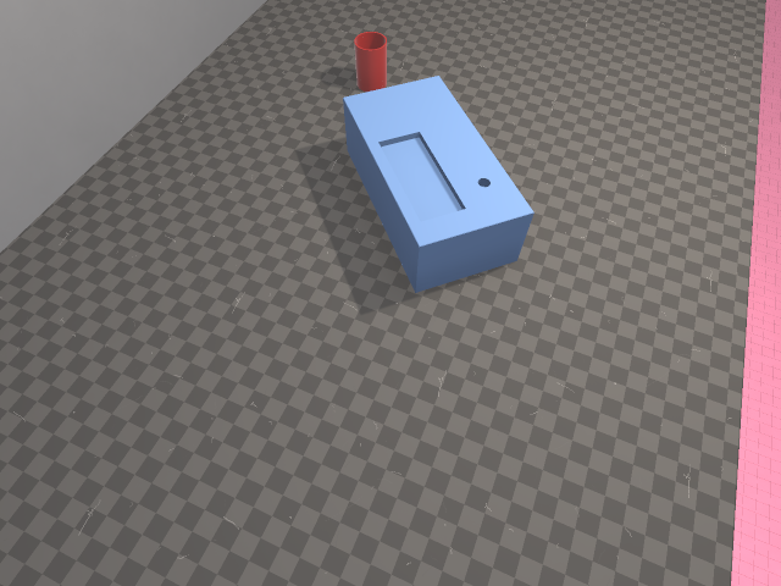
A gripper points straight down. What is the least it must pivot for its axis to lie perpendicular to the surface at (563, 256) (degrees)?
approx. 0°

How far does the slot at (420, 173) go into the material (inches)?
approx. 0.3 inches

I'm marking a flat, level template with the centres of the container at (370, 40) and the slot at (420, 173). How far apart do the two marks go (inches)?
approx. 9.5 inches

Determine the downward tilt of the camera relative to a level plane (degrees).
approx. 57°

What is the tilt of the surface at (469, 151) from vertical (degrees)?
approx. 90°

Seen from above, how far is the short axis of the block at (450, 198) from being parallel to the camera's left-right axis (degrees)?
approx. 21°

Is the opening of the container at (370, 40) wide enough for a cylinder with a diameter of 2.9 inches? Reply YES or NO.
NO

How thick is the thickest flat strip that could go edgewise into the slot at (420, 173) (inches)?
approx. 1.7 inches

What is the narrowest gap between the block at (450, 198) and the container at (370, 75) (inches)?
approx. 3.5 inches

